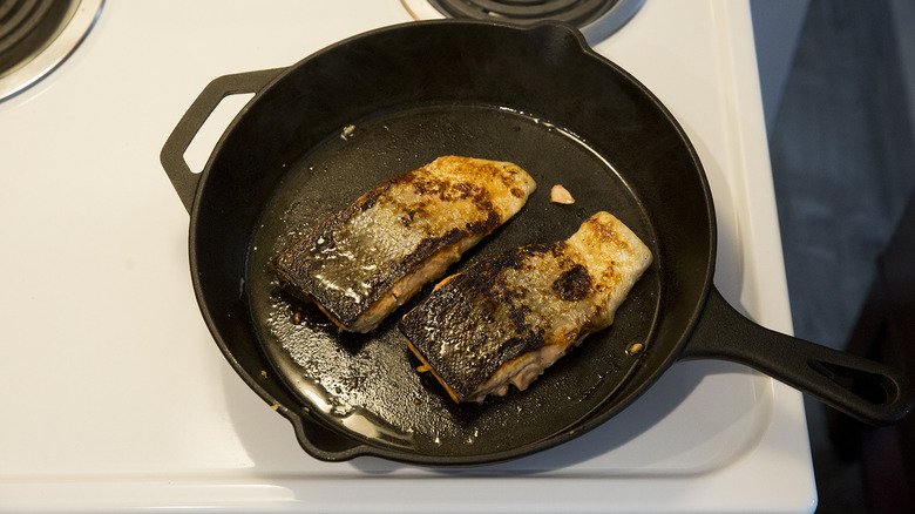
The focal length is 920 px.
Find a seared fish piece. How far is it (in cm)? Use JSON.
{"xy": [400, 236], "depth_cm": 59.8}
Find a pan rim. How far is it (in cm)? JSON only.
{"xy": [419, 457], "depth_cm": 49.3}
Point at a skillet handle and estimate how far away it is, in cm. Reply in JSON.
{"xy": [802, 365], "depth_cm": 49.1}
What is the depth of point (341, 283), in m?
0.579
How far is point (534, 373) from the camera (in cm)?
56.0
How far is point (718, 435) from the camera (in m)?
0.543
